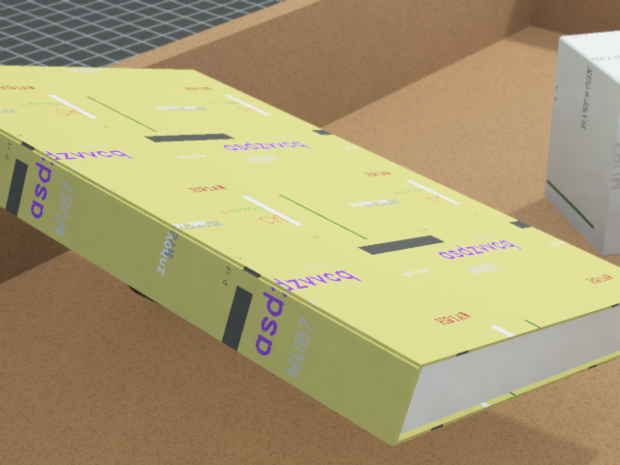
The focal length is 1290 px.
What's the z-distance of the point at x=74, y=223 from the camera? Answer in cm. A rough figure will do.
Roughly 40 cm
What's the z-distance of the point at x=521, y=262 from the camera? Answer in cm. A rough figure will do.
Roughly 43 cm
What's the z-distance of the point at x=484, y=407 from the camera? Answer in cm. A rough figure will do.
Roughly 37 cm
What's the z-distance of the point at x=306, y=120 from the camera? Answer in cm. A rough figure will do.
Roughly 69 cm
What's the z-distance of the point at x=281, y=301 from the camera? Answer in cm. A rough figure will do.
Roughly 35 cm
What's the z-distance of the point at x=251, y=4 from the camera? Answer in cm. A rough figure will do.
Roughly 90 cm
